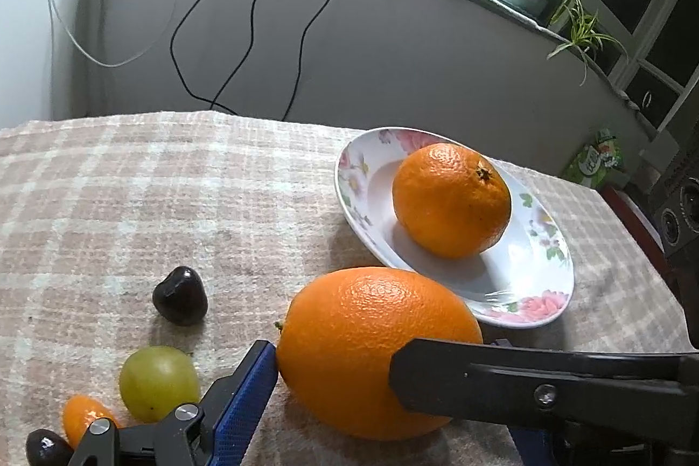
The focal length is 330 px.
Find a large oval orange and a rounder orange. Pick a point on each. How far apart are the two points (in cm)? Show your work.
Large oval orange: at (367, 340), depth ~ 9.2 cm
Rounder orange: at (451, 200), depth ~ 17.0 cm
Gap in the image plane ~ 6.7 cm
Depth gap = 17.0 - 9.2 = 7.8 cm
Distance = sqrt(gap in the image plane**2 + depth gap**2) = sqrt(6.7**2 + 7.8**2) = 10.3 cm
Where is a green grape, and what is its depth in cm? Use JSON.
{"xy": [160, 383], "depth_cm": 9.0}
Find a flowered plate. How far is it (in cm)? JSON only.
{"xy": [529, 297], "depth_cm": 19.0}
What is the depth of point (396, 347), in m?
0.091
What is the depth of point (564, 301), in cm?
18.2
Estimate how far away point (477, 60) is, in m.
0.535
